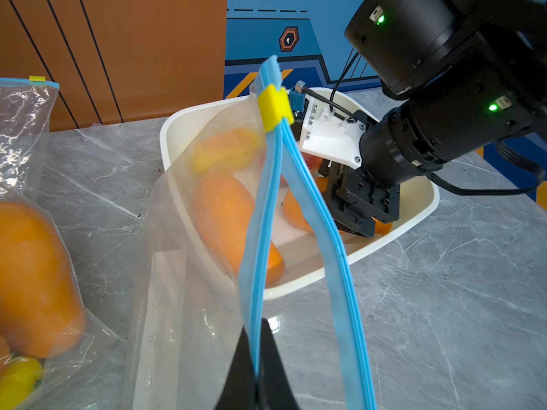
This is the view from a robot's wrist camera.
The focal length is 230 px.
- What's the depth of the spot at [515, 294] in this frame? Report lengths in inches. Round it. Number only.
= 15
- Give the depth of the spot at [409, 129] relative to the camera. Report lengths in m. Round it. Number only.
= 0.19
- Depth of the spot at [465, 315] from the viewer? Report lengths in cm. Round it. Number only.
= 33
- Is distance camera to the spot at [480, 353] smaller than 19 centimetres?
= no
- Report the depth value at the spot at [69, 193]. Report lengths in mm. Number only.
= 300
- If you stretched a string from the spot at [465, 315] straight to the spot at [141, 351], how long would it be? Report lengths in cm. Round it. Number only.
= 41
